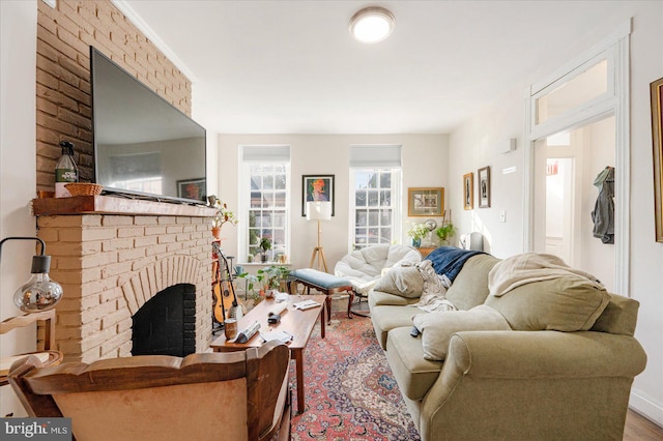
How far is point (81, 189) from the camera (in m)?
1.299
